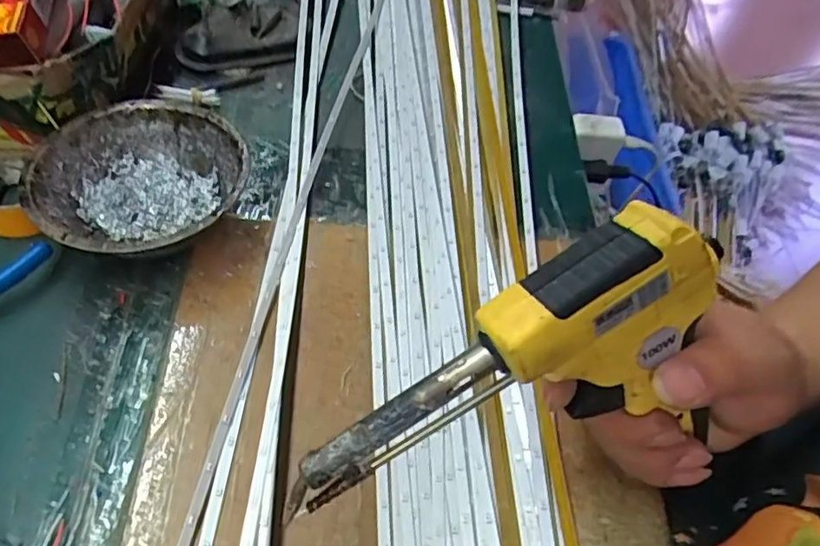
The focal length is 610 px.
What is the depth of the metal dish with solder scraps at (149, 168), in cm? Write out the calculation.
Edge pixels: (27, 214), (247, 145)
Physical size ≈ 14.0 cm
Size in the image = √((247 − 27)² + (214 − 145)²) = 231 px
Distance = focal length × physical size / size in the image = 610 × 14.0 / 231 = 37.0 cm
